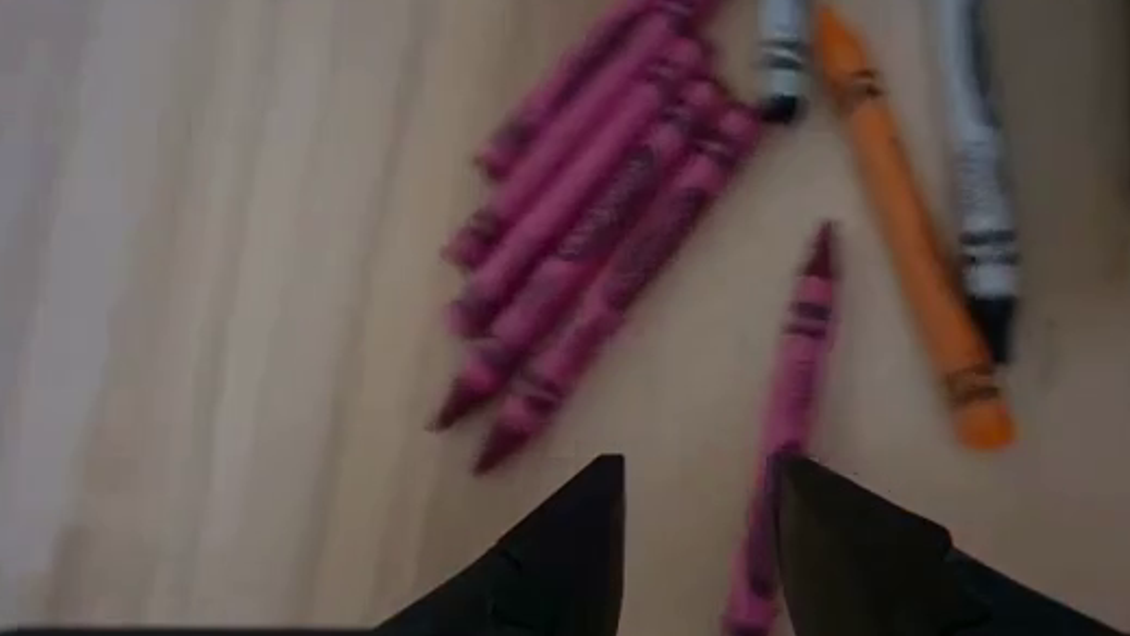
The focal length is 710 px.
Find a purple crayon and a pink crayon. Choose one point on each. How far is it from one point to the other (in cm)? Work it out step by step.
Purple crayon: pixel (647, 251), depth ≈ 14.1 cm
Pink crayon: pixel (493, 286), depth ≈ 14.5 cm
Gap across the image ≈ 3.2 cm
Depth gap = 14.5 - 14.1 = 0.4 cm
Total distance = √(gap across the image² + depth gap²) = √(3.2² + 0.4²) = 3.2 cm
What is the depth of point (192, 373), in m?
0.163
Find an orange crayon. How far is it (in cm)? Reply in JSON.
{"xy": [956, 349], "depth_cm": 12.8}
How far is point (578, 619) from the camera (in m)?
0.064
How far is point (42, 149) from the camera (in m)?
0.179
